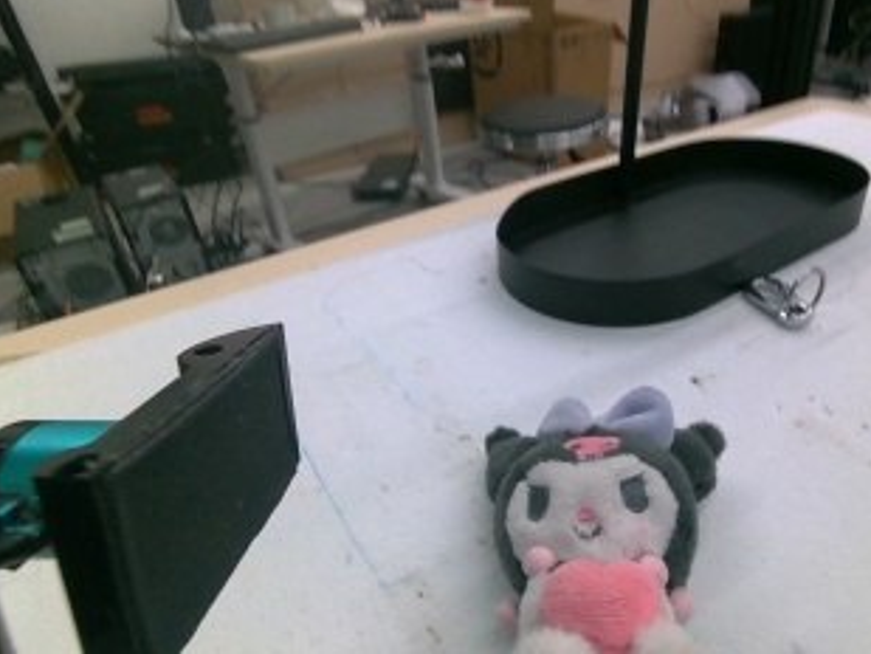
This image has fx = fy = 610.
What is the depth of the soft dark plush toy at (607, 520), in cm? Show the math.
Real span ~ 6.0 cm
Edge pixels: (494, 520), (694, 520)
Span in the image = 694 - 494 = 200 px
Distance from the camera = focal length * real span / span in the image = 610 * 6.0 / 200 = 18.3 cm
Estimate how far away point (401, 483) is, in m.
0.251
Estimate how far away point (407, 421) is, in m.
0.283
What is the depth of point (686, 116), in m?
2.441
